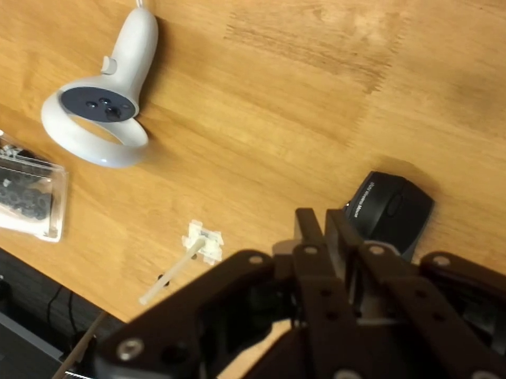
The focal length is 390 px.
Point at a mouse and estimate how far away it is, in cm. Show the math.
Position in the image: (389, 207)
Edge pixels: (355, 193), (424, 228)
Size in pixels = √((424 − 355)² + (228 − 193)²) = 77 px
Physical size ≈ 6.1 cm
Depth = focal length × physical size / size in pixels = 390 × 6.1 / 77 = 30.9 cm
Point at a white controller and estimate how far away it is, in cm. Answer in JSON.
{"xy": [99, 98], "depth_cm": 35.6}
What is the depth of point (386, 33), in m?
0.28
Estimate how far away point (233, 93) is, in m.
0.35
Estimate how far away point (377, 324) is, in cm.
9.6
